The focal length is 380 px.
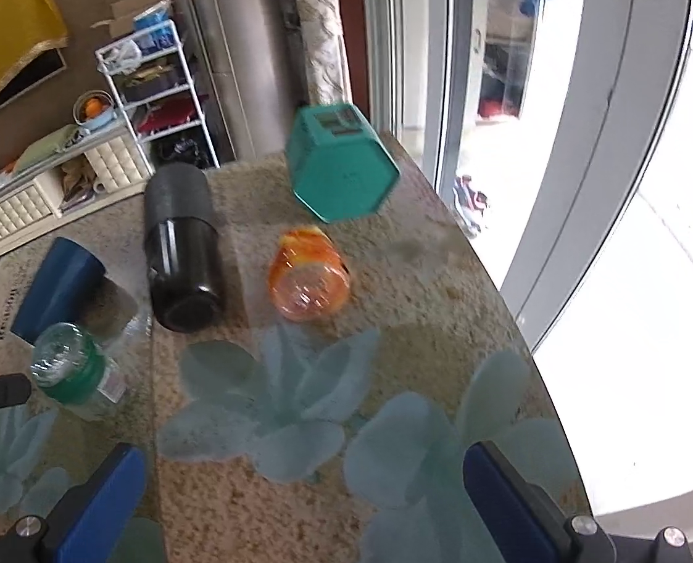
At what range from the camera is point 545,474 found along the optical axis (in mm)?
233

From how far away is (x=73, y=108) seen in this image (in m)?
1.421

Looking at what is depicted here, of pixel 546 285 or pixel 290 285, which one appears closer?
pixel 290 285

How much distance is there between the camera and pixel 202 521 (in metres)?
0.220

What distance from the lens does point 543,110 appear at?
152.2cm

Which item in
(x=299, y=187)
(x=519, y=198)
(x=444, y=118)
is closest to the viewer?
(x=299, y=187)

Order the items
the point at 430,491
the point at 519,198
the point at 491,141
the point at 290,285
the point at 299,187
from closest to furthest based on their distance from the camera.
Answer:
the point at 430,491 → the point at 290,285 → the point at 299,187 → the point at 519,198 → the point at 491,141

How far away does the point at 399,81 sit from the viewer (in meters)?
1.452

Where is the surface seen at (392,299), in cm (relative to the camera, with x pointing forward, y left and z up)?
(33.6, -4.1, -1.5)

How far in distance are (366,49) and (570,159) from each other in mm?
1104

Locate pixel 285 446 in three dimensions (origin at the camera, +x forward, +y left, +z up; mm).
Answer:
(258, 44, -121)

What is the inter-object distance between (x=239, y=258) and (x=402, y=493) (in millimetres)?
269

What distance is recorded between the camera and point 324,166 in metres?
0.343

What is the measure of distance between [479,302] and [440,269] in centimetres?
5.0

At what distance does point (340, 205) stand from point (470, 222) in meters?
1.039

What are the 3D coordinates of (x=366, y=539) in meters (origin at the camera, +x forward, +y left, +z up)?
(0.213, -0.018, -0.173)

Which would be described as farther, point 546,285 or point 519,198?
point 519,198

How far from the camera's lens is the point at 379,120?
1586 mm

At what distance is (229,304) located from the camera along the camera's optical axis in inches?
13.38

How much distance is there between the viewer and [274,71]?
1.371 m

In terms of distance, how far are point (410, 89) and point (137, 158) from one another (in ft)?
4.163

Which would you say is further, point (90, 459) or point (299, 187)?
point (299, 187)

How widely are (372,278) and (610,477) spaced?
2.301ft
